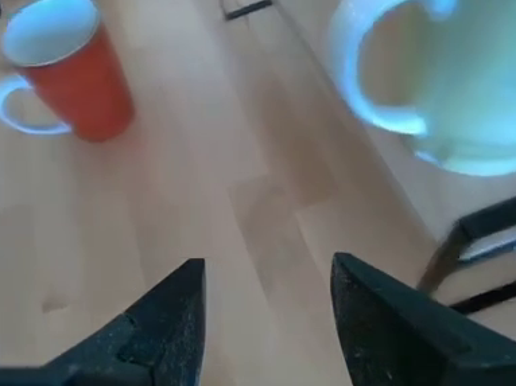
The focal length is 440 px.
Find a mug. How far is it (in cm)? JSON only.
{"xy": [55, 43], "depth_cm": 37.8}
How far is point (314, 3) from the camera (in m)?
0.280
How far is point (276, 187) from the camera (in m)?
0.393
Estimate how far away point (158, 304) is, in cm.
7.9
